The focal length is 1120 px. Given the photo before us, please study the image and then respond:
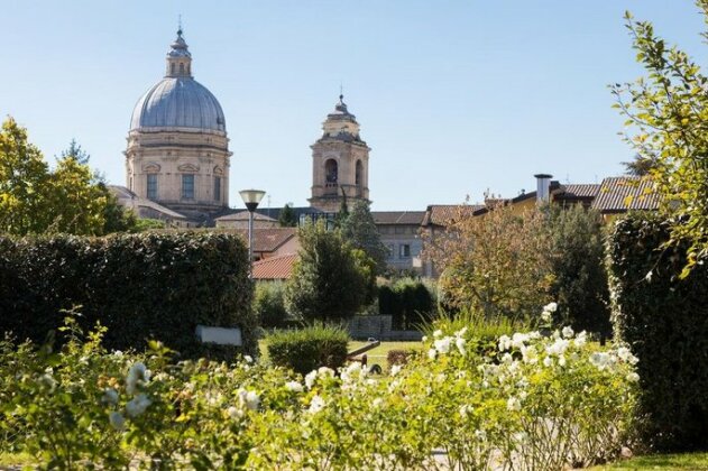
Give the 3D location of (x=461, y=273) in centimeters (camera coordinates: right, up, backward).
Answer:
(298, -104, -3098)

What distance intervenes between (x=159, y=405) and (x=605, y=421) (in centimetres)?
634

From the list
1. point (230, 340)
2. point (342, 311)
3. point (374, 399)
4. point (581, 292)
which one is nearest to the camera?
point (374, 399)

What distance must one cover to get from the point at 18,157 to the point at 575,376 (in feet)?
84.6

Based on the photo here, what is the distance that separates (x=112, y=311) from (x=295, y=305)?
98.8 feet

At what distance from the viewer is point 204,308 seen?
564 inches

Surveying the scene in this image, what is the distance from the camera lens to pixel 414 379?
7594 millimetres

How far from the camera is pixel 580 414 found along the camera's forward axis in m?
9.42

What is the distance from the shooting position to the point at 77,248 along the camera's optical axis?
1501 cm

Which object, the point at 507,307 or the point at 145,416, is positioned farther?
the point at 507,307

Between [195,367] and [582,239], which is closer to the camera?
[195,367]

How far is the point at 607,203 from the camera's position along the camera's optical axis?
47.9 m

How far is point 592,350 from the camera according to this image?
10086mm

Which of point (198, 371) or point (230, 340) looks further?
point (230, 340)

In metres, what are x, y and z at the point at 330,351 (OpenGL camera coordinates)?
(-0.42, -2.06, -19.88)

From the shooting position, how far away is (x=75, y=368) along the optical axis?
25.5 ft

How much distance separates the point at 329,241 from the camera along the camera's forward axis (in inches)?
1746

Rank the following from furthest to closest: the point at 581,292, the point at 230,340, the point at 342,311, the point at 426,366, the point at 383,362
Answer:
1. the point at 342,311
2. the point at 581,292
3. the point at 383,362
4. the point at 230,340
5. the point at 426,366

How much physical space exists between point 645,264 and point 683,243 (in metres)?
0.42

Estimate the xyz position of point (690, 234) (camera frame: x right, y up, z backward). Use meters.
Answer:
(2.28, 0.00, -7.58)

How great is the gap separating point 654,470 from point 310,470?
332cm

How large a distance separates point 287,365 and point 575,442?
9581mm

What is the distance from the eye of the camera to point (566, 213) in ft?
124
